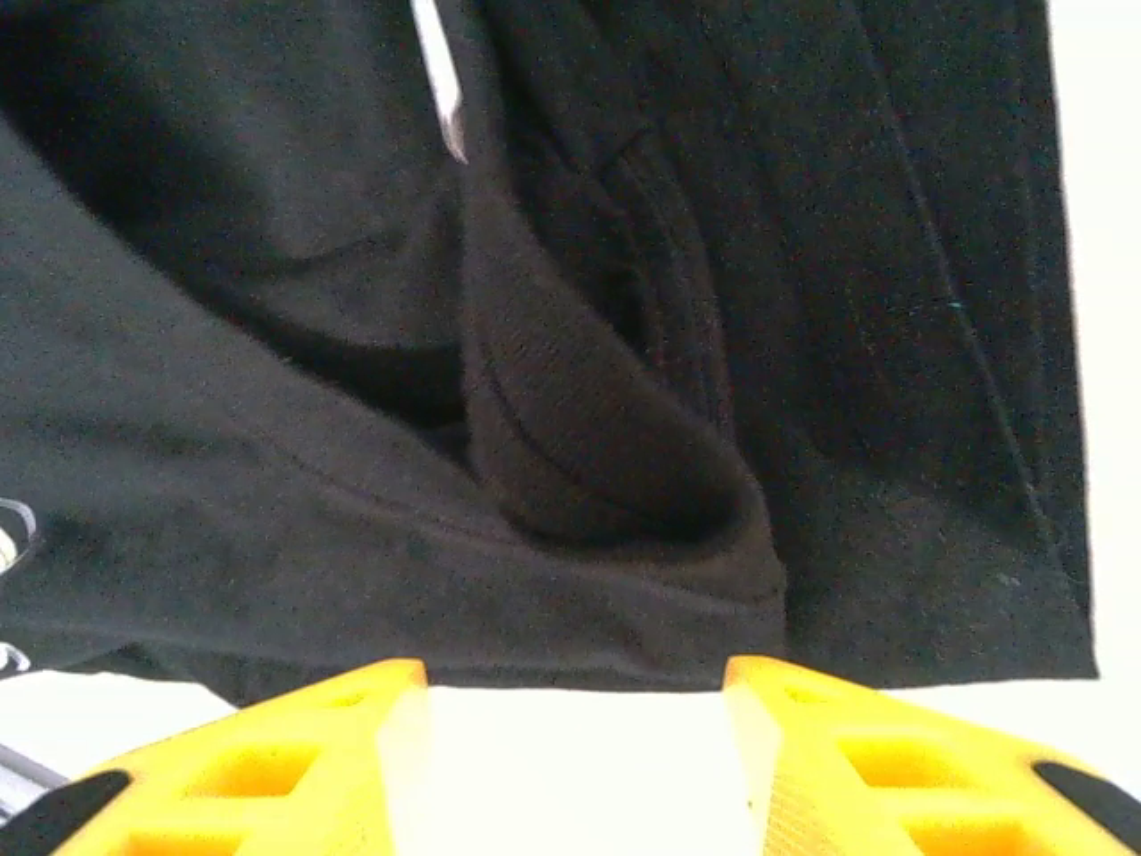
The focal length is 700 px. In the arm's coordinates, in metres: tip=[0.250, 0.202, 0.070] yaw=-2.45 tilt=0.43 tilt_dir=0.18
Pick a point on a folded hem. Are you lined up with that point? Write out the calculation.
Folded hem: at (608, 535)
Where the gripper would land: (638, 593)
Offset right in the picture ≈ -0.007 m
Offset up in the picture ≈ 0.007 m
Picture right, in the arm's axes = (cos(yaw), sin(yaw)) = (cos(-2.45), sin(-2.45)) = (-0.770, -0.638)
Picture up, in the arm's axes = (-sin(yaw), cos(yaw)) = (0.638, -0.770)
Move = offset right × picture right + offset up × picture up = -0.007 × (-0.770, -0.638) + 0.007 × (0.638, -0.770) = (0.010, -0.001) m
Target = tip + move = (0.250, 0.202) + (0.010, -0.001) = (0.260, 0.201) m
Distance to move = √(0.010² + (-0.001)²) = 0.010 m
Lined up (within 0.02 m)? 0.010 < 0.02, so yes
